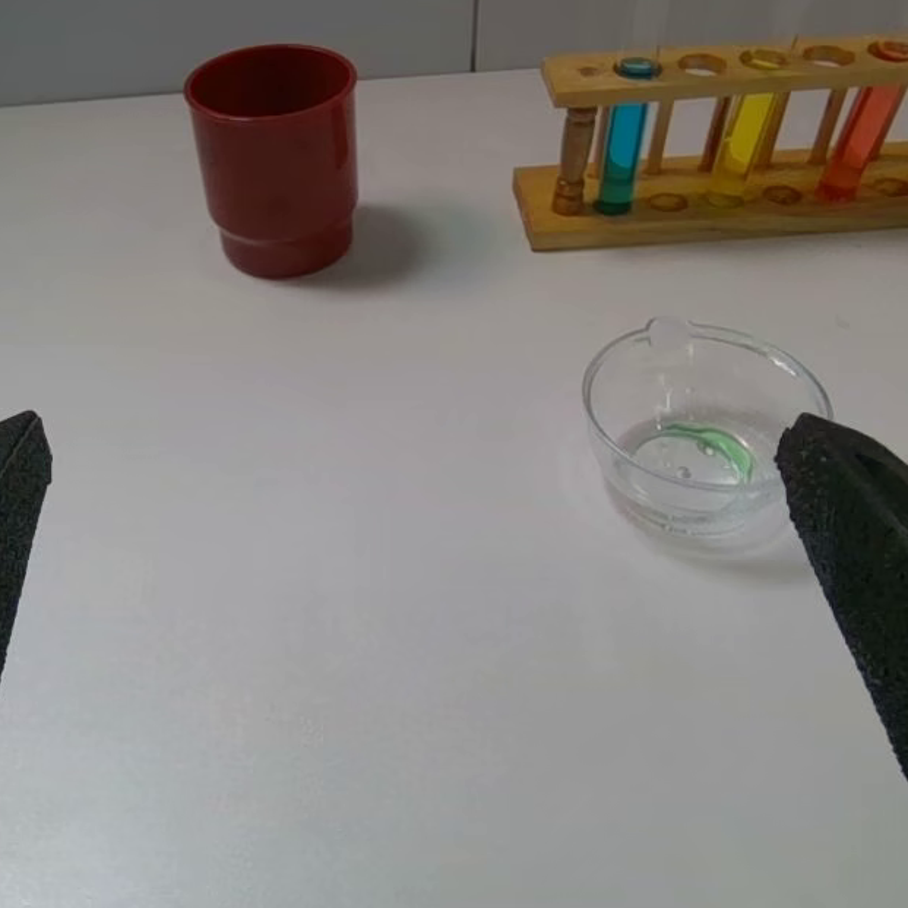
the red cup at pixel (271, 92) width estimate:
3 in
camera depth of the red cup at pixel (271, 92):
19 in
